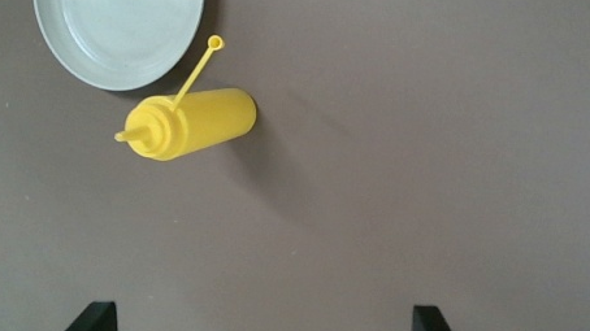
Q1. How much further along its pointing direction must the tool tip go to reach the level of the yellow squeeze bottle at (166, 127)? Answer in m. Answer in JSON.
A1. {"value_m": 0.194}

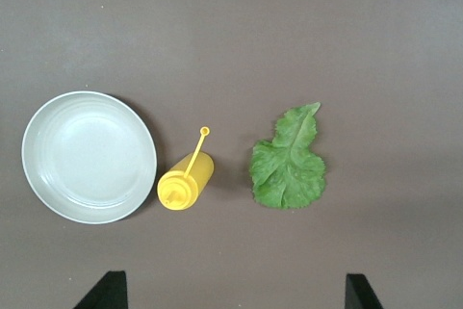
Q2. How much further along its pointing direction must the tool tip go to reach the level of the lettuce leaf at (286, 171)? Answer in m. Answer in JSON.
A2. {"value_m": 0.389}

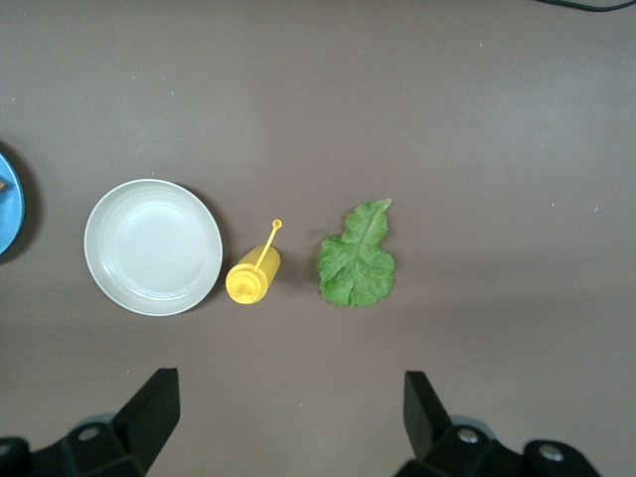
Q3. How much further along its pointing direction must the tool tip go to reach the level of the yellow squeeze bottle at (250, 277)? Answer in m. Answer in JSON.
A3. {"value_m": 0.255}

